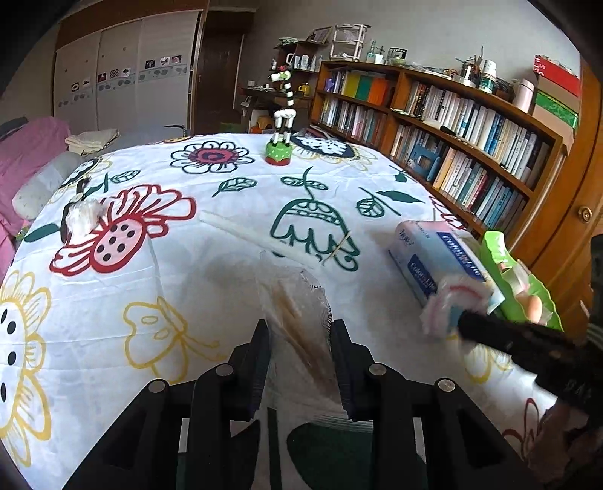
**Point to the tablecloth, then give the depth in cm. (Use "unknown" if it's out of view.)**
(226, 302), 17.7 cm

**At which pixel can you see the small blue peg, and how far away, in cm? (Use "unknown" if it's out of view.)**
unknown

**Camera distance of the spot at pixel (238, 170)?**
Somewhere near 32.7 cm.

